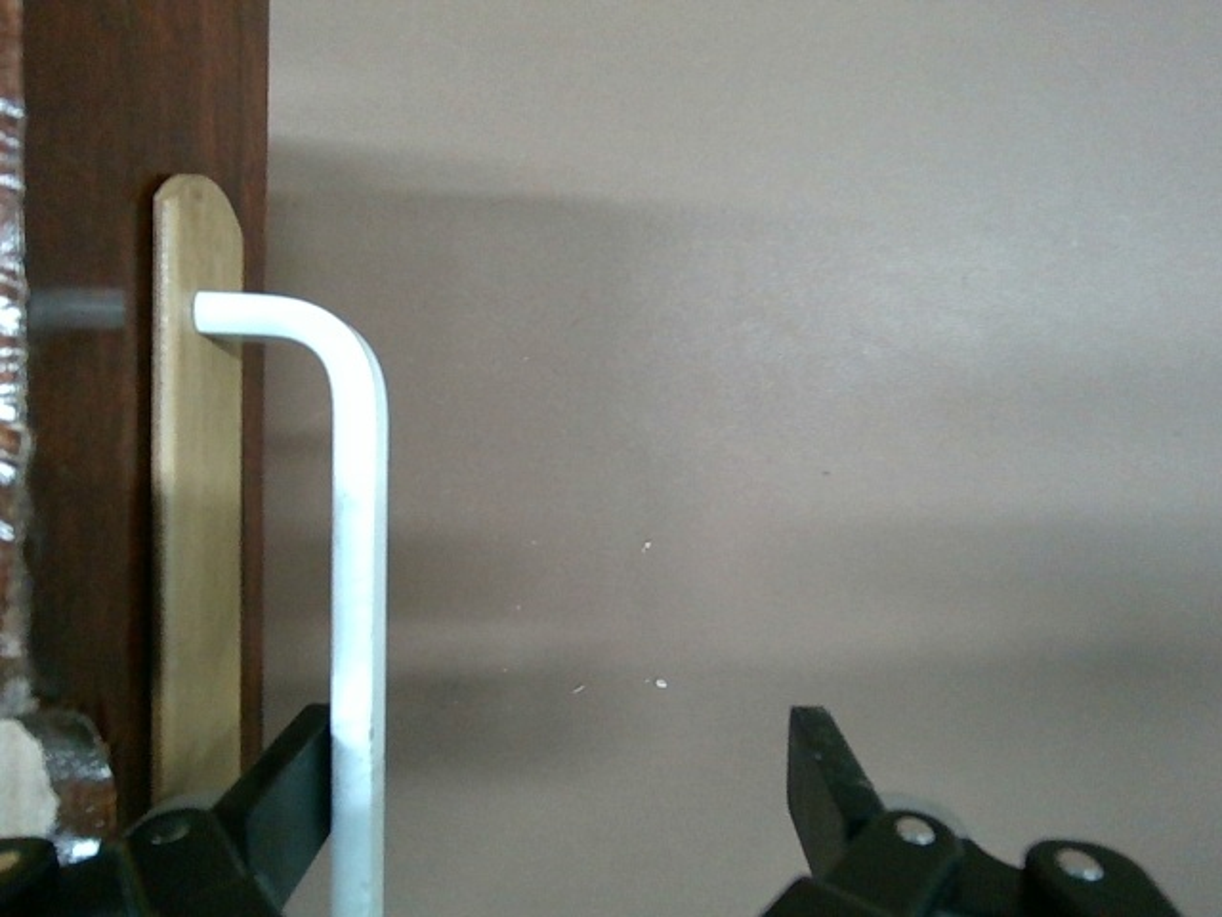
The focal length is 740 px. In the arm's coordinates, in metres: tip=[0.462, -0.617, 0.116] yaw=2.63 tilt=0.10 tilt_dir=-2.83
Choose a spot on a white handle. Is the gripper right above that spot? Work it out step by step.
White handle: pixel (252, 316)
Where the gripper would land: (569, 622)
Gap right in the image ≈ -0.056 m
Gap up in the image ≈ 0.092 m
Image right, in the arm's axes = (cos(yaw), sin(yaw)) = (cos(2.63), sin(2.63)) = (-0.872, 0.490)
Image up, in the arm's axes = (-sin(yaw), cos(yaw)) = (-0.490, -0.872)
Move = gap right × image right + gap up × image up = -0.056 × (-0.872, 0.490) + 0.092 × (-0.490, -0.872) = (0.004, -0.108) m
New position = tip + move = (0.462, -0.617) + (0.004, -0.108) = (0.466, -0.725) m
Distance to move = √(0.004² + (-0.108)²) = 0.108 m
Lined up (within 0.02 m)? 0.108 ≥ 0.02, so no
